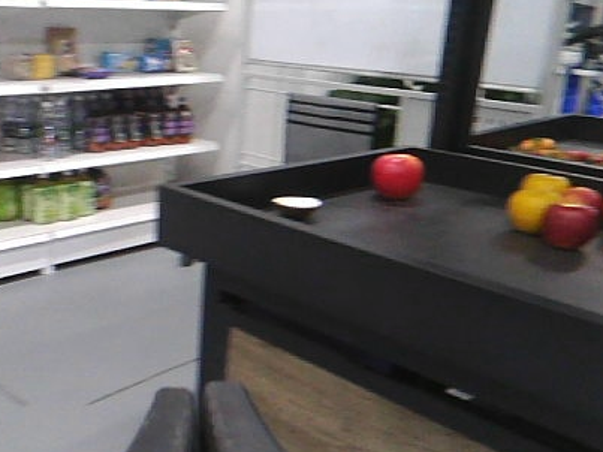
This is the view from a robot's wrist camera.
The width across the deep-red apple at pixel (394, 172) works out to 0.1 m.
